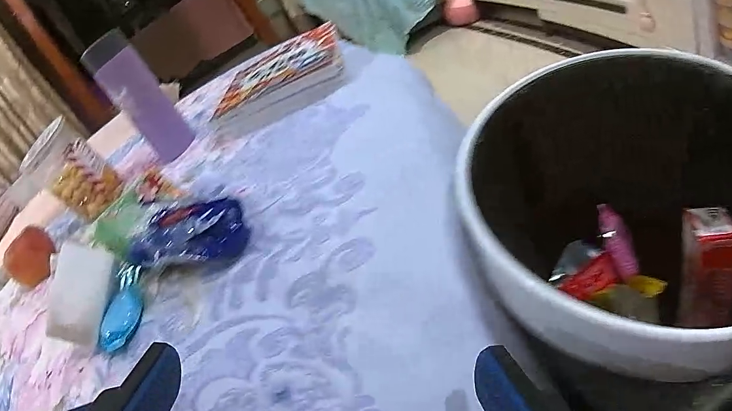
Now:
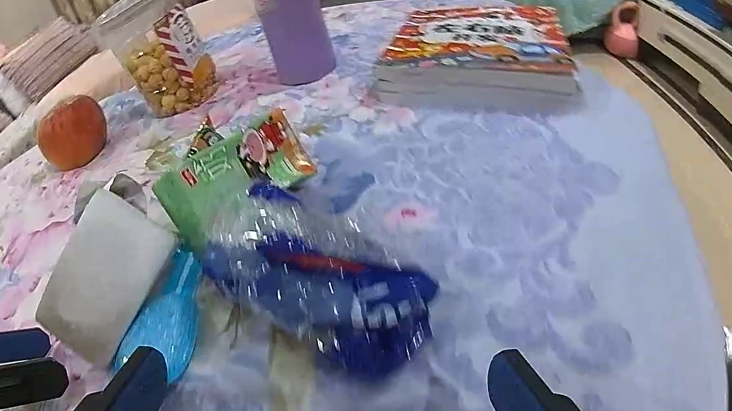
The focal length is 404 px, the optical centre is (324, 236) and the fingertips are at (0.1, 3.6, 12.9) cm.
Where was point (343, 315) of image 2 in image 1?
[193, 230]
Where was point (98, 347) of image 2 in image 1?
[87, 333]
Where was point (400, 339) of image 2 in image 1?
[226, 230]
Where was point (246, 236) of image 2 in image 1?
[144, 225]
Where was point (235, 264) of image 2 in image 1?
[144, 243]
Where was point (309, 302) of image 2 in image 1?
[179, 236]
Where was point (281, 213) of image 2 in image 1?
[158, 206]
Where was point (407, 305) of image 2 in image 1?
[223, 212]
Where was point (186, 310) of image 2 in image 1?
[133, 294]
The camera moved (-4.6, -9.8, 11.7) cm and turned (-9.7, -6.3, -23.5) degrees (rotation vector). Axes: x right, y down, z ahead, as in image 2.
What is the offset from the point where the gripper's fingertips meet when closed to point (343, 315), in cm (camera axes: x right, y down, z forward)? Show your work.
Match in image 1: (193, 230)
Lens distortion: small
With the camera's turn undone = (193, 230) rotated by (9.7, 6.3, 23.5) degrees = (264, 120)
Shift in y = 120 - 315 = -195 px
Pixels from centre = 120 - 236 = -116 px
Depth = (focal length · move down - pixels from centre · move ahead) / shift = (404 · (-9.8) - (-116) · 11.7) / (-195) = (-3959.2 - (-1357.2)) / (-195) = -2602 / (-195) = 13.3 cm
Right of the camera = (x - centre x) · depth / focal length = (343 - 324) · 13.3 / 404 = 0.6 cm
Down from the camera = (y - centre y) · depth / focal length = (315 - 236) · 13.3 / 404 = 2.6 cm
Offset = (right, down, depth) - fingertips = (0.6, 2.6, 13.3) - (0.1, 3.6, 12.9) = (0.5, -1.0, 0.4) cm
Would the fingertips close on that exact spot? maybe
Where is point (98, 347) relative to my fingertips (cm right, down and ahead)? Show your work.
Match in image 1: (87, 333)
Lens distortion: too large to triangulate
Estimated depth ≈ 17.2 cm
Right of the camera ≈ -11.2 cm
Down from the camera ≈ 5.5 cm
Offset = (right, down, depth) - fingertips = (-11.2, 5.5, 17.2) - (0.1, 3.6, 12.9) = (-11.3, 1.9, 4.3) cm
Would the fingertips close on that exact spot? no
